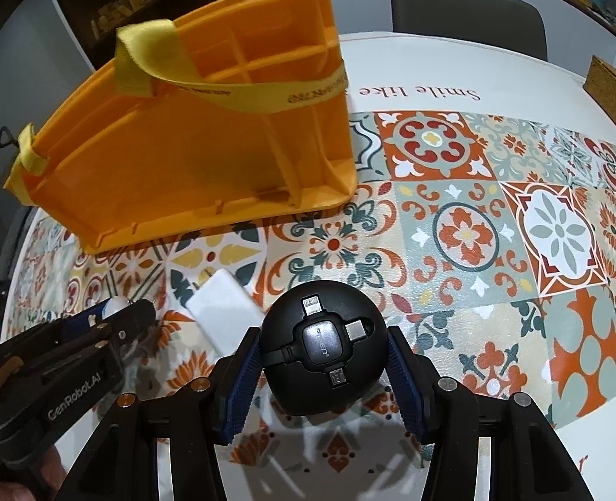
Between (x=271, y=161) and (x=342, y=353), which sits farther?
(x=271, y=161)

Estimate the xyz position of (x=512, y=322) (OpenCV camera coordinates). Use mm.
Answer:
(126, 43, 125)

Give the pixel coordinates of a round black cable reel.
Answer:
(323, 348)

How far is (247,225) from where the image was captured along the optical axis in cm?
20.0

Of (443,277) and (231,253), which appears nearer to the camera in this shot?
(443,277)

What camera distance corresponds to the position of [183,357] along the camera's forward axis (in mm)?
160

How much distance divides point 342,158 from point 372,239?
6.3 centimetres

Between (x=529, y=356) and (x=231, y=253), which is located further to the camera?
(x=231, y=253)

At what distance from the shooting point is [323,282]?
4.36 inches

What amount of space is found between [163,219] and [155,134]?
9.9 cm

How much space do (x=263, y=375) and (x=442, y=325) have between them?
0.359 ft

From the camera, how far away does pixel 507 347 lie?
12.0 cm

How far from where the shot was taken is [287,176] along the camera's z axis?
150 mm

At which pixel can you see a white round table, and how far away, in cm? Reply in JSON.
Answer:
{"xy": [449, 66], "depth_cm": 27.7}

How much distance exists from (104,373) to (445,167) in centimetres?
25.5

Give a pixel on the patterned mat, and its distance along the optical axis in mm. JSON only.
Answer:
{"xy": [471, 226], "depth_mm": 161}

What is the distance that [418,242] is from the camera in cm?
16.4

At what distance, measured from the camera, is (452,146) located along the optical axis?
0.200m

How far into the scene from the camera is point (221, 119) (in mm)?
119

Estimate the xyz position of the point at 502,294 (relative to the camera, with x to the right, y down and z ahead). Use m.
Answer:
(0.123, 0.026, 0.135)
